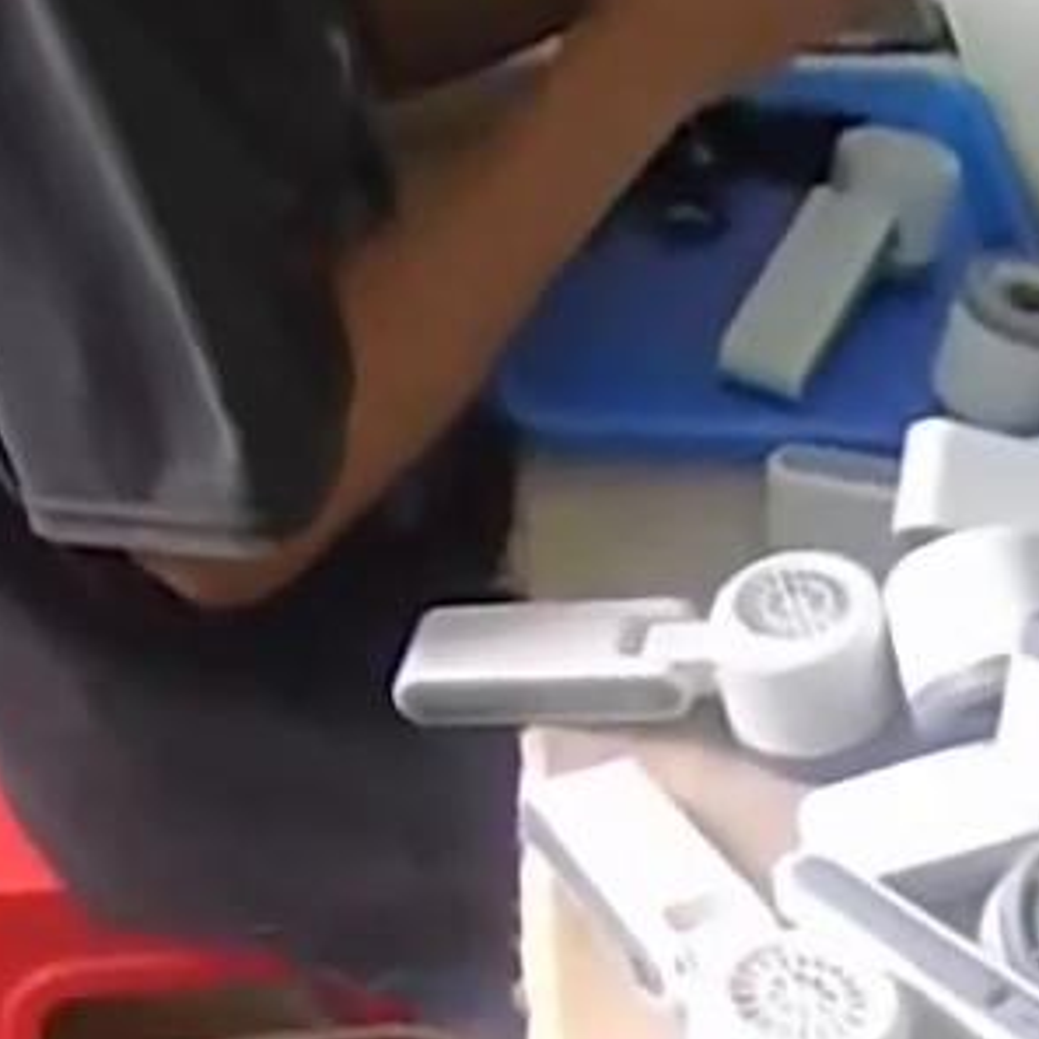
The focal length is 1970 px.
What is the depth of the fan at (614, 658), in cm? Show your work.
Opposite edges: (403, 658), (892, 654)
Real span ≈ 16.7 cm
Apparent span = sqrt((892 - 403)^2 + (658 - 654)^2) = 489 px
Distance = focal length * real span / apparent span = 1970 * 16.7 / 489 = 67.3 cm
